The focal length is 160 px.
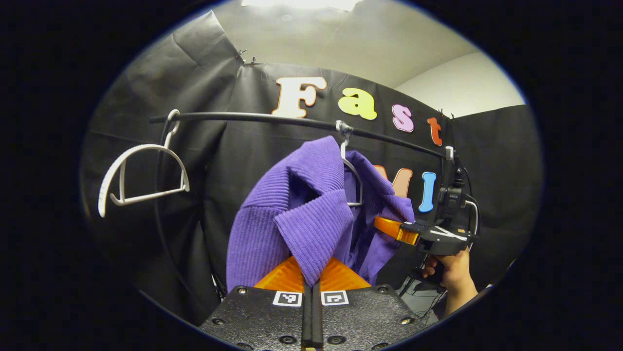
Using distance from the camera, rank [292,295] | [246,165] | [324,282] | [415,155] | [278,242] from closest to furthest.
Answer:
[292,295]
[324,282]
[278,242]
[246,165]
[415,155]

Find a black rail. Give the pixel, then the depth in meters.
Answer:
[272, 118], 0.255 meters

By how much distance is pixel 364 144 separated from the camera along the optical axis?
67.5cm

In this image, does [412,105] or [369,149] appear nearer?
[369,149]

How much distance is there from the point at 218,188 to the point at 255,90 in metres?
0.567

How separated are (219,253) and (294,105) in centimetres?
86.4

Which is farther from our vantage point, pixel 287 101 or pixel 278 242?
pixel 287 101

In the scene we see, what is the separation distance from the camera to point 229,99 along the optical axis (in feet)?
1.891

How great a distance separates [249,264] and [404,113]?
1.061m

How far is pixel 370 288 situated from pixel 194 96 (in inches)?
26.17

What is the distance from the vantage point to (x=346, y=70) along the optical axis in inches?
54.52

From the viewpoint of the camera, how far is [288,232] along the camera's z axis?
10.0cm

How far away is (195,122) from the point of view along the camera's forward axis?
1.329 ft

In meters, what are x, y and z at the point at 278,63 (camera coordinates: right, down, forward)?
(-0.197, -0.793, 0.689)

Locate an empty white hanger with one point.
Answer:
(141,175)

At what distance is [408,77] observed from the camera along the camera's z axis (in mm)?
1197

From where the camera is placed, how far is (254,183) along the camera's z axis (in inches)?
24.35

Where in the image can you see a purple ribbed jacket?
[297, 214]

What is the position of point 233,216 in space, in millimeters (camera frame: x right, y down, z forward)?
(-332, 187, 590)

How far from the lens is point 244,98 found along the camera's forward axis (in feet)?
2.049
